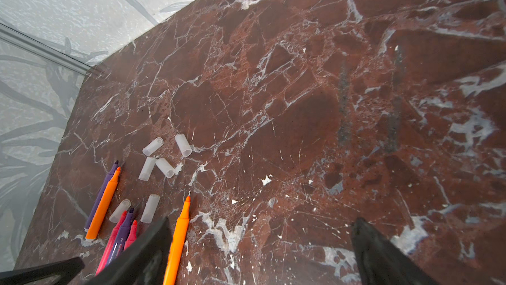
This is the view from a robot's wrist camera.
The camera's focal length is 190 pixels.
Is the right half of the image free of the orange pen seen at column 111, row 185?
yes
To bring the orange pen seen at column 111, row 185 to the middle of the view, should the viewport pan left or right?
left
